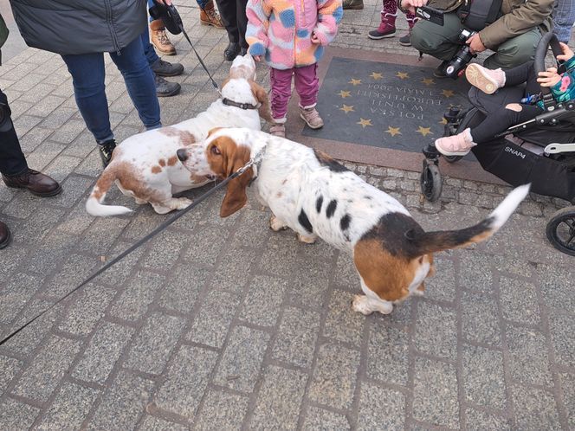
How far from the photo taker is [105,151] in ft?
12.3

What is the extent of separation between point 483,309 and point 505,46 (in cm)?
287

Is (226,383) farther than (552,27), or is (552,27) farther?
(552,27)

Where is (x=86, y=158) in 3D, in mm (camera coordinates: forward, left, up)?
(4008, 2085, 587)

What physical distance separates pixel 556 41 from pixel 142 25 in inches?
134

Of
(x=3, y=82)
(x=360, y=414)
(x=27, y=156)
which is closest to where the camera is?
(x=360, y=414)

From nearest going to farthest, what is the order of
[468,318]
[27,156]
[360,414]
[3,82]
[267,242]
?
1. [360,414]
2. [468,318]
3. [267,242]
4. [27,156]
5. [3,82]

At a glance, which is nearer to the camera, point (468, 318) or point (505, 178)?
point (468, 318)

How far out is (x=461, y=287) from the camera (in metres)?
2.85

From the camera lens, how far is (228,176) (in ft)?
8.68

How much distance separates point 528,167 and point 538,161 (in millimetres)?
79

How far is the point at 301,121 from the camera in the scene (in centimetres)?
444

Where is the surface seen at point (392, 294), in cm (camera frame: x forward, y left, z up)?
(225, -61, -46)

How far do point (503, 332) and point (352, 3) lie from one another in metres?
5.78

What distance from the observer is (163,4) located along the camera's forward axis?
369 cm

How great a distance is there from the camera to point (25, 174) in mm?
3512

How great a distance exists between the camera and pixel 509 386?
7.75ft

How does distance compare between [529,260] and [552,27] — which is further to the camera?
[552,27]

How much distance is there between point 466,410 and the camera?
2273mm

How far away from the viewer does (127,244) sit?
10.6ft

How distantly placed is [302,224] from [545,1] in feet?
10.8

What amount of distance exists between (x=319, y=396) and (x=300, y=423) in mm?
191

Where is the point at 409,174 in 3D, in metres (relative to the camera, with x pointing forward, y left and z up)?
(3.78, -1.19, 0.40)
